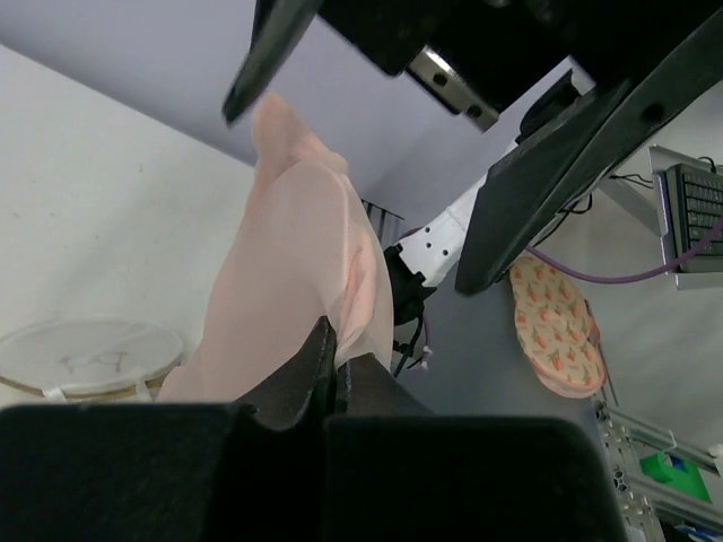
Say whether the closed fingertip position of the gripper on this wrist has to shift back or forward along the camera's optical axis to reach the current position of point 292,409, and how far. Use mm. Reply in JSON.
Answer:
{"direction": "back", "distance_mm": 74}

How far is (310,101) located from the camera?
728mm

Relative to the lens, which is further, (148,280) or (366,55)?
(148,280)

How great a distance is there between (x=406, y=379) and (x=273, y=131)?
20.42 inches

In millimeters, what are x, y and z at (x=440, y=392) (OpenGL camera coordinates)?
(118, -175, -653)

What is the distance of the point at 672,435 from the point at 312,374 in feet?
3.211

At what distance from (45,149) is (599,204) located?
3.161 ft

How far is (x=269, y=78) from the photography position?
0.115 metres

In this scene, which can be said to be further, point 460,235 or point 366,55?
point 460,235

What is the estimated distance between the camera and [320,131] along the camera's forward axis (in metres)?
0.767

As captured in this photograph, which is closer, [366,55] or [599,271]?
[366,55]

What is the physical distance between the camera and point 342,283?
5.29 inches

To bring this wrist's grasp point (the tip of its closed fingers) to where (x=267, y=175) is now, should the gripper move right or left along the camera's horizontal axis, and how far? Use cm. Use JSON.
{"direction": "left", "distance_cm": 3.2}

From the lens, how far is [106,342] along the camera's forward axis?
0.476 metres

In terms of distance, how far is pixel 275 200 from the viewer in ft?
0.586

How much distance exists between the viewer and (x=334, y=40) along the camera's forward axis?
65.5 cm

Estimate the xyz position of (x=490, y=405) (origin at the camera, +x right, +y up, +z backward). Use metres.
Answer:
(0.202, -0.204, -0.680)

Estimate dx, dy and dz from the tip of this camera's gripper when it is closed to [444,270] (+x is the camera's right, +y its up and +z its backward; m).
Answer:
(0.108, 0.022, -0.385)

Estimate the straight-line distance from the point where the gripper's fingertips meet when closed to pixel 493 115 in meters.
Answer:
0.110

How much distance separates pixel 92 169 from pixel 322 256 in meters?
0.602

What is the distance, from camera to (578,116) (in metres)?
0.145

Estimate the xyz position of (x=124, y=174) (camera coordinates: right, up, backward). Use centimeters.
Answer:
(-33.8, 14.3, -63.1)

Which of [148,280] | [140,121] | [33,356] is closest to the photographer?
[33,356]

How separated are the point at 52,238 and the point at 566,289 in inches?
35.72

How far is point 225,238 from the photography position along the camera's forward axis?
0.642m

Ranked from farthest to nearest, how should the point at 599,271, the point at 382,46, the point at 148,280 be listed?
the point at 599,271, the point at 148,280, the point at 382,46

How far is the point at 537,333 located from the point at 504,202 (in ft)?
2.305
